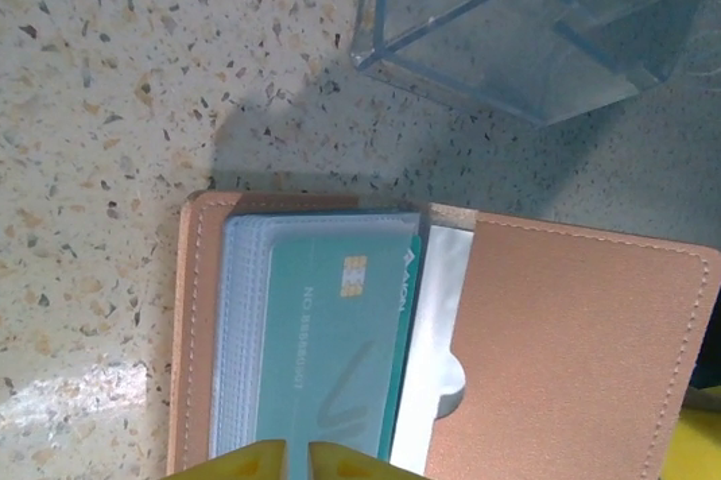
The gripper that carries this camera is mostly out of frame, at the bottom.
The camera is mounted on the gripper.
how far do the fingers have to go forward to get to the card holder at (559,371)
2.1 inches

